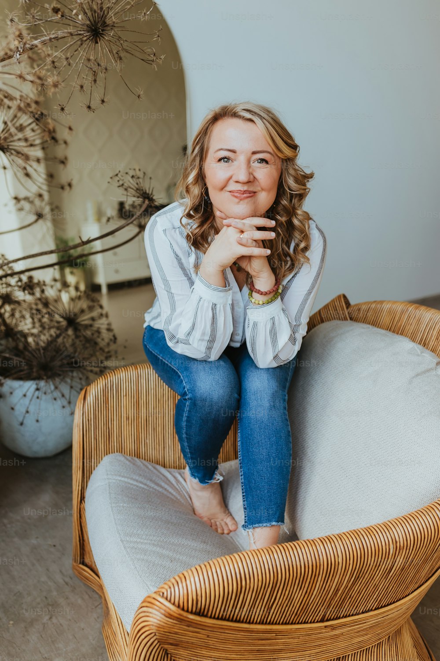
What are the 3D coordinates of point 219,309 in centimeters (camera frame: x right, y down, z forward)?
(0, -5, 120)

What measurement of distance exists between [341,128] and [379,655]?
239 centimetres

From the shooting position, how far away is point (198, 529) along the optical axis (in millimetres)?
1253

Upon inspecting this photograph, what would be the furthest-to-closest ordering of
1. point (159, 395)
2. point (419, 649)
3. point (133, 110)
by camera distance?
1. point (133, 110)
2. point (159, 395)
3. point (419, 649)

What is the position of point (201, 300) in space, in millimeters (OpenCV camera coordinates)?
(-40, -67, 1196)

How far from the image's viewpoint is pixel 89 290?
224 cm

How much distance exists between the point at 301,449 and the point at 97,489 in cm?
50

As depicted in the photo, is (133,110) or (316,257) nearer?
(316,257)

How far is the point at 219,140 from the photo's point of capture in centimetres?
117

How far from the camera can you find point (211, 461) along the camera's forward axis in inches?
51.0

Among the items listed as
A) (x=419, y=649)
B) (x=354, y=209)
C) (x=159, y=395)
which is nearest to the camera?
(x=419, y=649)

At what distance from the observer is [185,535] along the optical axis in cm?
119

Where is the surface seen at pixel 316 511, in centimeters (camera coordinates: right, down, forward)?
(21, 40, 119)

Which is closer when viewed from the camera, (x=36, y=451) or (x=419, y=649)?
(x=419, y=649)

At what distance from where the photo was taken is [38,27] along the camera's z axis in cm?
178

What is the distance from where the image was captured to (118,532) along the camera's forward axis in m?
1.15

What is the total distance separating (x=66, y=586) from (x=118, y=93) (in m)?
1.63

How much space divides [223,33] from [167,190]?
0.68 metres

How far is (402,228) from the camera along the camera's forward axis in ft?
10.8

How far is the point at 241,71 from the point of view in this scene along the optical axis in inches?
90.4

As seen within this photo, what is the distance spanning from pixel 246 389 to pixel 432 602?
823mm

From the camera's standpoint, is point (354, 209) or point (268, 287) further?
point (354, 209)

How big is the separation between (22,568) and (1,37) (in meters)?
1.64
